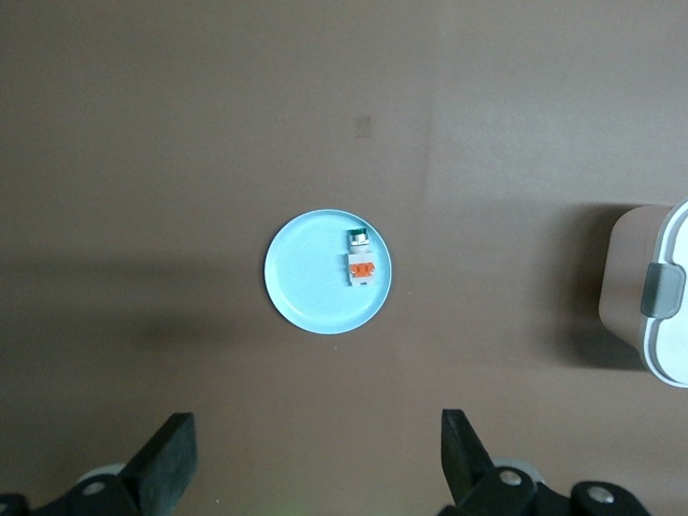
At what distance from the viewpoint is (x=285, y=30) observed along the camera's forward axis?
1.865 ft

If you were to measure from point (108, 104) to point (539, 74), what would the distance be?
0.61m

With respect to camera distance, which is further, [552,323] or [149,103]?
[552,323]

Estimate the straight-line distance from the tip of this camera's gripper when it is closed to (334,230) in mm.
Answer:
458

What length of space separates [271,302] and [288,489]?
315mm

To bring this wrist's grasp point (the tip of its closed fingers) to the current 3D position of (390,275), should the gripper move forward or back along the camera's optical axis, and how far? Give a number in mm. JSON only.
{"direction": "forward", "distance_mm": 447}

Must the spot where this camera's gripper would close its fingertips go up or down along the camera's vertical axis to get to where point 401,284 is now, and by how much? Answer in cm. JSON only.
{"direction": "up", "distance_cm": 3.0}

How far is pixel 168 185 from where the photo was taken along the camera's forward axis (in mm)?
598

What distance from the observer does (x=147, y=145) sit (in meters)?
0.59

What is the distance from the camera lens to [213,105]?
1.910ft

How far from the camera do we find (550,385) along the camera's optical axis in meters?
0.66

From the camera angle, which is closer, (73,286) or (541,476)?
(73,286)

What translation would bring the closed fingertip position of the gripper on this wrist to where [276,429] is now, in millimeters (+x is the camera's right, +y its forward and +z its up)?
(-102, 495, -203)

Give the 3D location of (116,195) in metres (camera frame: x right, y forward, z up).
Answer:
(-0.334, 0.599, 0.098)

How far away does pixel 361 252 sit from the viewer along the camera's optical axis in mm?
590

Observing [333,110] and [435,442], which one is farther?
[435,442]

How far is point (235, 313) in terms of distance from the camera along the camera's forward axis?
2.063ft

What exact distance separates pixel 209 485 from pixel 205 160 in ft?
1.69

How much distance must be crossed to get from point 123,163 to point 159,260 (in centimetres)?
14.7

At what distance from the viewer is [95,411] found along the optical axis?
2.130 feet

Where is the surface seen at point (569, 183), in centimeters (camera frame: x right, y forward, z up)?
(32.6, 60.8, 11.7)

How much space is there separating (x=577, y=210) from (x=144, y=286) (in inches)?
25.81

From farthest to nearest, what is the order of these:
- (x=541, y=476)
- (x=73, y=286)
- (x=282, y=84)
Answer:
(x=541, y=476) → (x=73, y=286) → (x=282, y=84)

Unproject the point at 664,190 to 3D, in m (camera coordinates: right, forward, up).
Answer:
(0.471, 0.612, 0.107)

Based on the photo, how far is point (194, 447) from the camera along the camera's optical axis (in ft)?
0.50

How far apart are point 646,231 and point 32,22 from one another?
0.85 metres

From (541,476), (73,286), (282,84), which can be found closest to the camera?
(282,84)
